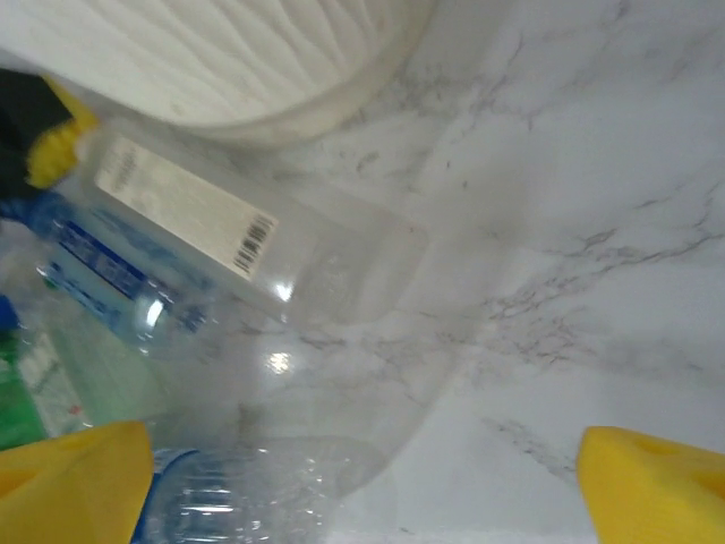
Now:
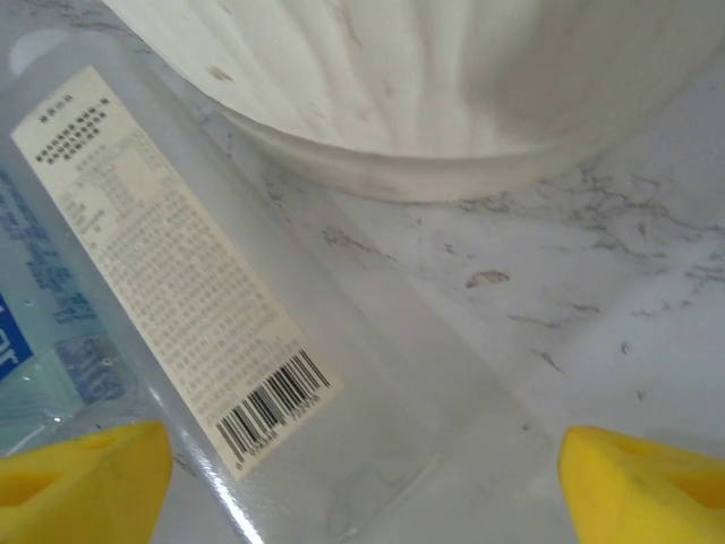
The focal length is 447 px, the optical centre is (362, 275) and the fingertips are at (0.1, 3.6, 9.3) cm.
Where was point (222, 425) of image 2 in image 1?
[235, 261]
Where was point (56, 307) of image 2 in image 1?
[148, 255]
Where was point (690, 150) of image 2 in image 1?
[452, 38]
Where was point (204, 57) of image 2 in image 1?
[166, 103]
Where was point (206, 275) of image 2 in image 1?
[207, 204]
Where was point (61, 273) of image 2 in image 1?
[147, 242]
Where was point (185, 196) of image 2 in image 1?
[186, 175]
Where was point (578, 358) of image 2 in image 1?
[426, 181]
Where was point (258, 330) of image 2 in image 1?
[237, 216]
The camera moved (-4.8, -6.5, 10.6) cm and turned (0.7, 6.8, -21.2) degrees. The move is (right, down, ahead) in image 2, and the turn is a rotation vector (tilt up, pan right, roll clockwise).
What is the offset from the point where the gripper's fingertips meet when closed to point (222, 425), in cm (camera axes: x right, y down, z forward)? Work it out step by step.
Same point in image 1: (235, 261)
Lens distortion: small
Corrected for the turn = (235, 261) rotated by (-0.7, -6.8, 21.2) degrees = (190, 209)
Parallax in y = 209 - 425 = -216 px
Pixels from centre = 209 - 275 = -66 px
Depth = (focal length × move down - pixels from centre × move ahead) / parallax = (447 × (-6.5) - (-66) × 10.6) / (-216) = (-2905.5 - (-699.6)) / (-216) = -2205.9 / (-216) = 10.2 cm
Right of the camera = (x - centre x) × depth / focal length = (222 - 362) × 10.2 / 447 = -3.2 cm
Down from the camera = (y - centre y) × depth / focal length = (425 - 275) × 10.2 / 447 = 3.4 cm
Offset = (right, down, depth) - fingertips = (-3.2, 3.4, 10.2) - (0.1, 3.6, 9.3) = (-3.3, -0.2, 0.9) cm
If I closed now, would that point be between the fingertips? maybe
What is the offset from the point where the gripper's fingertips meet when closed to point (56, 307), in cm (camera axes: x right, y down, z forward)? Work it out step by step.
Same point in image 1: (148, 255)
Lens distortion: small
Corrected for the turn = (148, 255) rotated by (-0.7, -6.8, 21.2) degrees = (103, 168)
Parallax in y = 168 - 307 = -139 px
Pixels from centre = 168 - 275 = -107 px
Depth = (focal length × move down - pixels from centre × move ahead) / parallax = (447 × (-6.5) - (-107) × 10.6) / (-139) = (-2905.5 - (-1134.2)) / (-139) = -1771.3 / (-139) = 12.7 cm
Right of the camera = (x - centre x) × depth / focal length = (56 - 362) × 12.7 / 447 = -8.7 cm
Down from the camera = (y - centre y) × depth / focal length = (307 - 275) × 12.7 / 447 = 0.9 cm
Offset = (right, down, depth) - fingertips = (-8.7, 0.9, 12.7) - (0.1, 3.6, 9.3) = (-8.8, -2.7, 3.4) cm
If I closed now, would that point be between the fingertips? no
